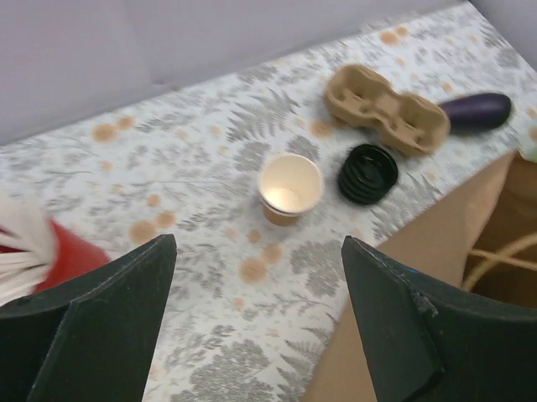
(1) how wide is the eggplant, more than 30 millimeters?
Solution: Yes.
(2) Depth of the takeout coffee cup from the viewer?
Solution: Approx. 495 millimeters.
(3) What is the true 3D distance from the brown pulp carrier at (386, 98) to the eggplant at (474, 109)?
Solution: Approx. 154 millimeters.
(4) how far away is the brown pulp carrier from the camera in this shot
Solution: Approx. 568 millimeters.
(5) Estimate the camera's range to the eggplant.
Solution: Approx. 564 millimeters.
